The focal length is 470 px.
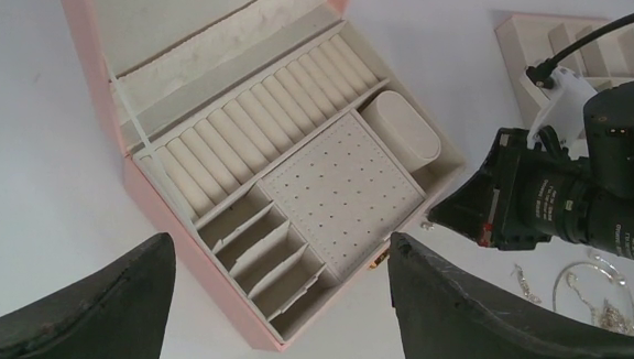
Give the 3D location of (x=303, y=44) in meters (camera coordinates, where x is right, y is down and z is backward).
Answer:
(-0.013, -0.115, -0.406)

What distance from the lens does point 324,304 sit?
13.35 inches

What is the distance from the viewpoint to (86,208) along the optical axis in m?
0.369

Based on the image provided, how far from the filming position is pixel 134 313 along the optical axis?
10.6cm

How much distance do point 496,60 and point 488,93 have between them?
54mm

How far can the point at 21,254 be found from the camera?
0.341 m

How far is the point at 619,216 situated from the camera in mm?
319

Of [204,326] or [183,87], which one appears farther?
[204,326]

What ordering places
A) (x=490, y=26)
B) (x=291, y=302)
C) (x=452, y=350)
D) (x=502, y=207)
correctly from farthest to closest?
(x=490, y=26), (x=502, y=207), (x=291, y=302), (x=452, y=350)

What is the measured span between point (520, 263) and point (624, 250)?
0.198 metres

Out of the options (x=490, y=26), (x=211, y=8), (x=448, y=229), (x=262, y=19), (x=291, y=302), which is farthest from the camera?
(x=490, y=26)

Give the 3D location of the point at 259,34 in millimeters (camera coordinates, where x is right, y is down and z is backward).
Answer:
(-47, -115, -375)

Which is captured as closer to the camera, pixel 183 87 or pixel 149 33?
pixel 149 33

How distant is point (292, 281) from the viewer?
0.342 m

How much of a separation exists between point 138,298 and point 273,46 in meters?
0.313

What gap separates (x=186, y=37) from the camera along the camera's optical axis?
12.42 inches

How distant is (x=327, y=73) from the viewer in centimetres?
41.0

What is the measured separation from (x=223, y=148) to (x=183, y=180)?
0.040 metres

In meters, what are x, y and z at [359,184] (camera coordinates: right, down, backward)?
(0.033, 0.004, -0.383)

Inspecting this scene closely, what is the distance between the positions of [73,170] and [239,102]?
14.8 centimetres

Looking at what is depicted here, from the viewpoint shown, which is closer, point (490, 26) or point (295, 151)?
point (295, 151)

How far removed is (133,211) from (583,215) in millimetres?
341

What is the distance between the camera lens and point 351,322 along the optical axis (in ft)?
1.391
